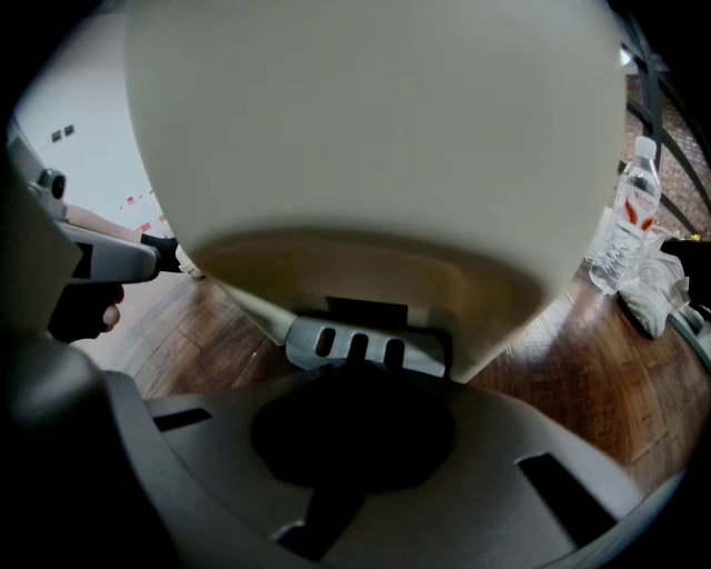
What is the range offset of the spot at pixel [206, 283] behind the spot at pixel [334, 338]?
132 mm
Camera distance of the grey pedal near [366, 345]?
117 mm
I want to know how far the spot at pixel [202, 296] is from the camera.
217 mm
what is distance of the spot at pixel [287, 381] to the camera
78 mm
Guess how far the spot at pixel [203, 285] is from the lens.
245 mm
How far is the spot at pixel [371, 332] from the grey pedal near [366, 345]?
10 mm
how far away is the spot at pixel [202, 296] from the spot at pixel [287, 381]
256 mm
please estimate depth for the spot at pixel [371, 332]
117 mm
